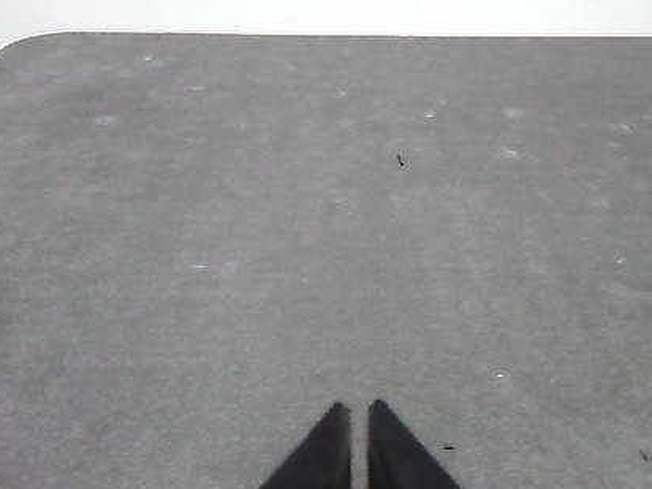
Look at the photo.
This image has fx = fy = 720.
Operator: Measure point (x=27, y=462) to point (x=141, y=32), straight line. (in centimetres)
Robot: About 53.6 cm.
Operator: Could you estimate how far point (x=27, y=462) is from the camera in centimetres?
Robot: I'd say 26.7 cm.
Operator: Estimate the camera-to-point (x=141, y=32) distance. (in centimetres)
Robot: About 71.4 cm.
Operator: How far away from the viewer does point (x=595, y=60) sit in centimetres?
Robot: The depth is 64.1 cm.
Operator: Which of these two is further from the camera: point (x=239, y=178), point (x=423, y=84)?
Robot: Point (x=423, y=84) lies farther out.
